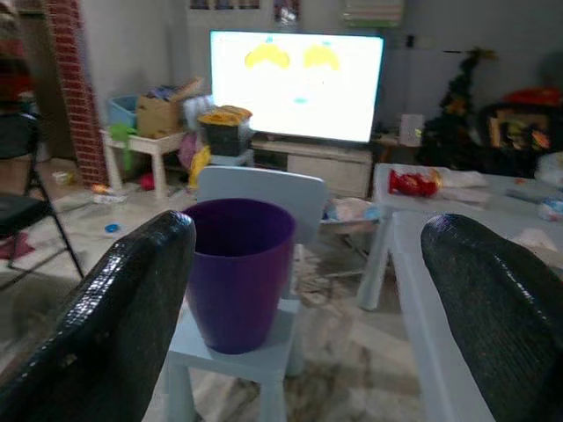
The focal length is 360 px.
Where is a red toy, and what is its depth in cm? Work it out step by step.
Position in the image: (411, 184)
Edge pixels: (389, 181), (438, 187)
Size in pixels = sqrt((438 - 389)^2 + (187 - 181)^2) = 49 px
Actual size: about 16.9 cm
Depth = focal length * actual size / size in pixels = 360 * 16.9 / 49 = 124.2 cm
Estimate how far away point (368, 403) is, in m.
1.035
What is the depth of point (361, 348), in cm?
122.7
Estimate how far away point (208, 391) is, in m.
1.052
